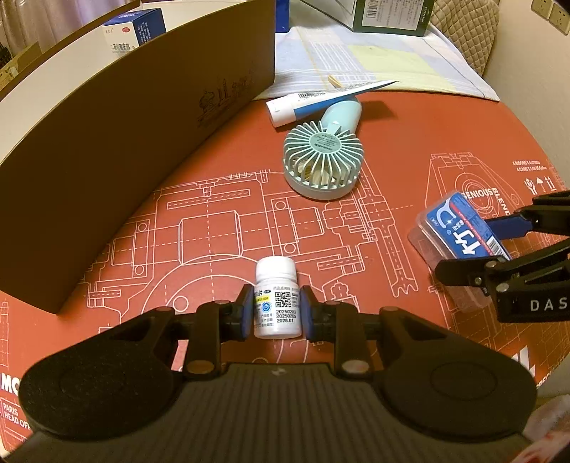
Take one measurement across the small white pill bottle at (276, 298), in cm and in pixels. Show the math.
Physical size ≈ 4.8 cm
Edges: (274, 255), (278, 339)
Size in the image = √((278 - 274)² + (339 - 255)²) = 84 px
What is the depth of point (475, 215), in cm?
16.3
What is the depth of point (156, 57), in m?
0.139
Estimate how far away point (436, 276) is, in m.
0.157
